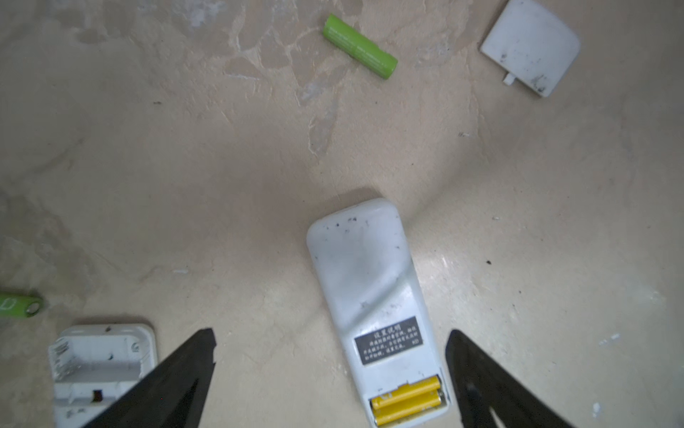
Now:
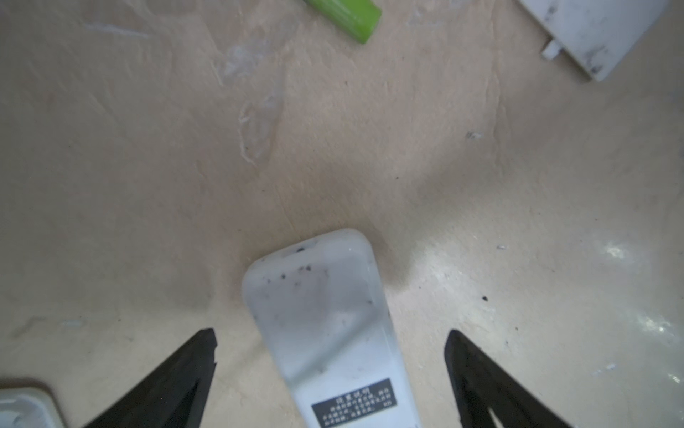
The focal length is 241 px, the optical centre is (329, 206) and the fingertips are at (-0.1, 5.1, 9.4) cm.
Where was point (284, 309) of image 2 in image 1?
[337, 251]
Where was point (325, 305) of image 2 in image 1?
[366, 248]
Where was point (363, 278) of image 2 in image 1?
[393, 228]
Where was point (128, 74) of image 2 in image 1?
[246, 100]
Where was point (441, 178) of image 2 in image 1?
[444, 164]
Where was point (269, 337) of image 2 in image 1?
[325, 275]
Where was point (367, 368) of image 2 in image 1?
[398, 306]
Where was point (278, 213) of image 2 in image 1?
[330, 189]
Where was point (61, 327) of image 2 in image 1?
[172, 274]
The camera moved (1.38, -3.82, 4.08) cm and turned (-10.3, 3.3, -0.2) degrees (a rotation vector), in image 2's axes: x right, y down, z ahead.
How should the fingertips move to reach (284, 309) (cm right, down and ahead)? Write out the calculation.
In image 1: (337, 251)
Lens distortion: small
Corrected for the turn = (337, 251) rotated by (10.3, -3.3, 0.2) degrees = (323, 207)
Disparity in y = 207 - 309 = -102 px
Pixels from centre = 207 - 206 = 1 px
Depth = (focal length * move down - pixels from centre * move ahead) / disparity = (241 * (-3.82) - 1 * 4.08) / (-102) = (-920.62 - 4.08) / (-102) = -924.7 / (-102) = 9.1 cm
Right of the camera: about -1.7 cm
Down from the camera: about 3.6 cm
From the fingertips = (right, down, depth) - fingertips = (-1.7, 3.6, 9.1) - (-0.1, 5.1, 9.4) = (-1.6, -1.5, -0.3) cm
Would the fingertips close on that exact spot? maybe
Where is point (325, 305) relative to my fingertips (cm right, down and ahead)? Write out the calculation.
In image 1: (366, 248)
Lens distortion: small
Corrected for the turn = (366, 248) rotated by (10.3, -3.3, 0.2) degrees = (351, 204)
Disparity in y = 204 - 305 = -101 px
Pixels from centre = 204 - 206 = -2 px
Depth = (focal length * move down - pixels from centre * move ahead) / disparity = (241 * (-3.82) - (-2) * 4.08) / (-101) = (-920.62 - (-8.16)) / (-101) = -912.46 / (-101) = 9.0 cm
Right of the camera: about -0.1 cm
Down from the camera: about 3.5 cm
From the fingertips = (right, down, depth) - fingertips = (-0.1, 3.5, 9.0) - (-0.1, 5.1, 9.4) = (0.0, -1.6, -0.4) cm
Would the fingertips close on that exact spot? maybe
